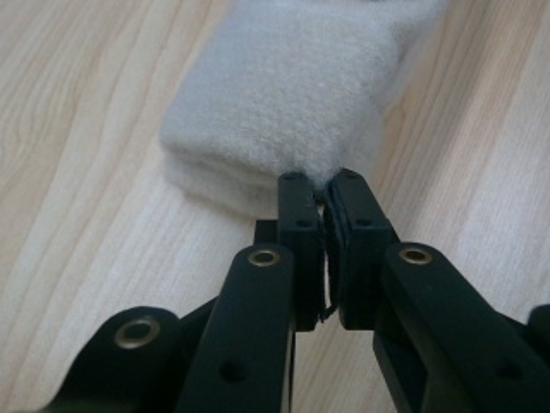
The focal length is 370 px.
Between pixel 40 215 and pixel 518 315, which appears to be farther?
pixel 40 215

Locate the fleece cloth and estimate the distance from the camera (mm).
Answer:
(289, 95), 128 mm

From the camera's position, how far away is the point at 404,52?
13.5 cm

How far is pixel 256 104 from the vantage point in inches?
5.12

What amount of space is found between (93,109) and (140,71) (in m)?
0.027

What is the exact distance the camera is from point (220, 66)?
134 mm

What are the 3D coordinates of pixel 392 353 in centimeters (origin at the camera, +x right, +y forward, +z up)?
(2.4, 7.3, -2.9)

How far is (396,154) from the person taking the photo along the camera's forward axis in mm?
144

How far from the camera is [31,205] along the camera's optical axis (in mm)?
163

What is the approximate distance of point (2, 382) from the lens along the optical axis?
0.142 meters

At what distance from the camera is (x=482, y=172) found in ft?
0.450

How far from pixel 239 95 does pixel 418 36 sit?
75mm

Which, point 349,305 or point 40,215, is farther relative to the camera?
point 40,215

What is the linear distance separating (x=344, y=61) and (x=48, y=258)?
0.453 feet

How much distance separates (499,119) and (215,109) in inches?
4.33

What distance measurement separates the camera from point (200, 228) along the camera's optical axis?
148 millimetres

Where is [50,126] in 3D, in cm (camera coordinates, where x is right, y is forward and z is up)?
(-10.2, 17.5, 3.7)

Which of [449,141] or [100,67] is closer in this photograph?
[449,141]
